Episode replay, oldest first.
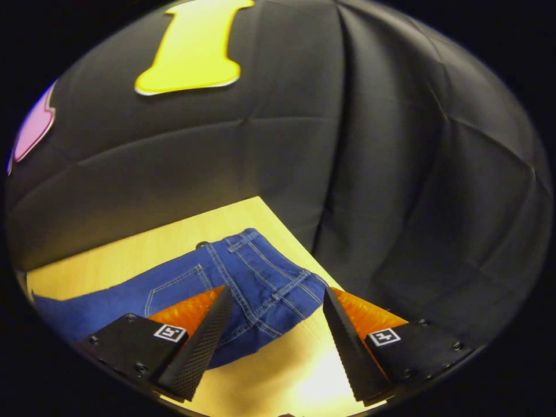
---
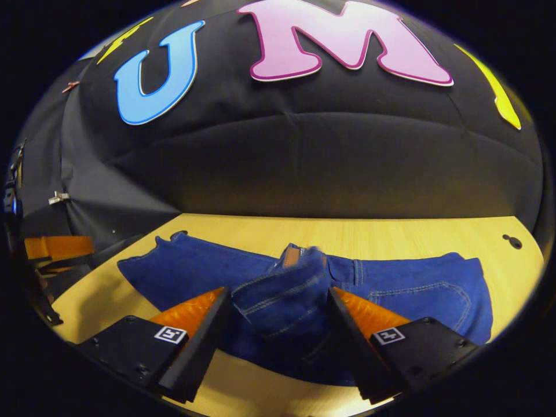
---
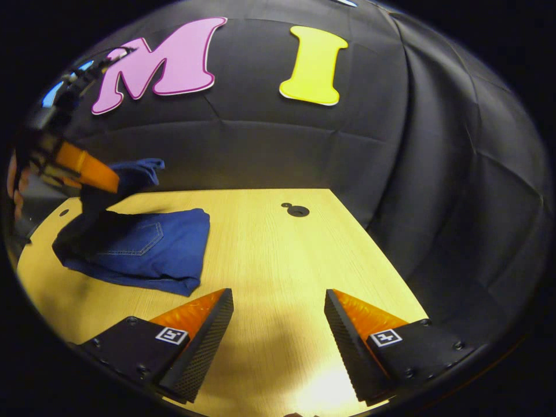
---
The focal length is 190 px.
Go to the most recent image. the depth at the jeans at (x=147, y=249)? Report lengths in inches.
9.4 inches.
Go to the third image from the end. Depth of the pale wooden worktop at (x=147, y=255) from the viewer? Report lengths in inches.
11.2 inches.
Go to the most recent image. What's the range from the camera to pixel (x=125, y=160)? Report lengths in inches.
14.4 inches.
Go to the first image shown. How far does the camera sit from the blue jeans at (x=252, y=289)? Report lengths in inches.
8.2 inches.
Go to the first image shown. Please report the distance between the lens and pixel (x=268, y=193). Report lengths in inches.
18.2 inches.
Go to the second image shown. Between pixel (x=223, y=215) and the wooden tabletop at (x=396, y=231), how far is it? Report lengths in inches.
16.0 inches.
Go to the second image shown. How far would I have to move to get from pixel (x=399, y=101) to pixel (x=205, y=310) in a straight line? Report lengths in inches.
15.0 inches.
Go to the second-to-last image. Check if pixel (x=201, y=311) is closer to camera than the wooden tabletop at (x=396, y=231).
Yes.
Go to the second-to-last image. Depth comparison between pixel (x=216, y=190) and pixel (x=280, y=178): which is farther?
Pixel (x=216, y=190).
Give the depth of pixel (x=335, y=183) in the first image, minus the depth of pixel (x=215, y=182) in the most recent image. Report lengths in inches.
3.0 inches.
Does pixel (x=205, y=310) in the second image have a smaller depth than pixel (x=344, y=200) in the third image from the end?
Yes.
